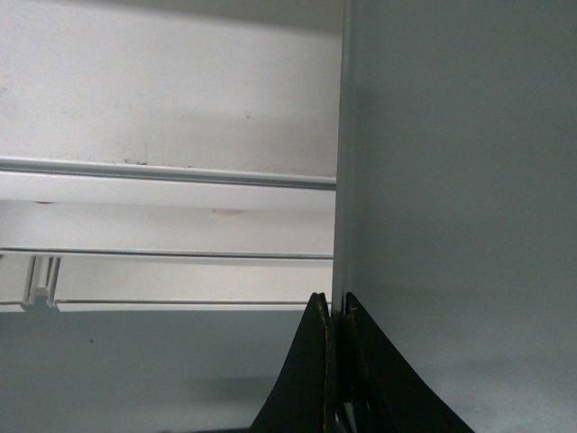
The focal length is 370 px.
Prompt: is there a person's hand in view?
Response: No, there's no hand in view.

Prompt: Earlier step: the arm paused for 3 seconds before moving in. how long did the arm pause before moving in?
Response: It paused for 3 seconds.

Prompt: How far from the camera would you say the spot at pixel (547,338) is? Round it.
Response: 11 centimeters

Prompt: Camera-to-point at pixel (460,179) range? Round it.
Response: 12 centimeters

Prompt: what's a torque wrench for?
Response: It tightens a bolt or nut to a set torque.

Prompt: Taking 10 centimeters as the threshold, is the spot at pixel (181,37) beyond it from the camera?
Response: Yes

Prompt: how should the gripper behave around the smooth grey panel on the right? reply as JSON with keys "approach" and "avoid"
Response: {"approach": "move slowly and keep contact light", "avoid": "scraping the fingertips along the surface"}

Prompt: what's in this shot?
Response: A close view of plain grey and off-white panels with long horizontal strips or ridges, and dark gripper fingers at the bottom.

